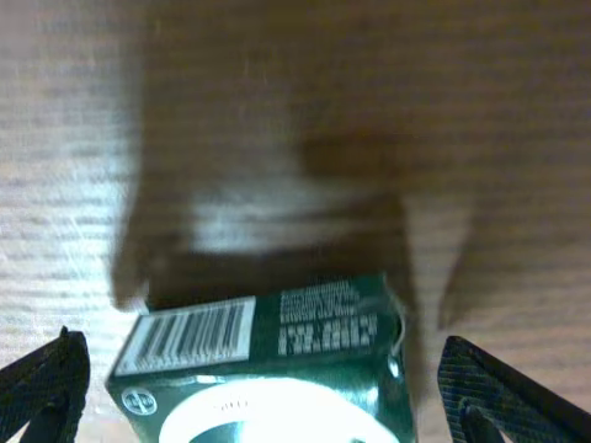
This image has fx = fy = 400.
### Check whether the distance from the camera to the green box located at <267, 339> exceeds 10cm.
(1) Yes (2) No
2

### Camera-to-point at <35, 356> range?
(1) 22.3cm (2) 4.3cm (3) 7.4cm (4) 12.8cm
3

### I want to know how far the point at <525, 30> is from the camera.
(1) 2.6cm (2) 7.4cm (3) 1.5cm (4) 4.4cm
2

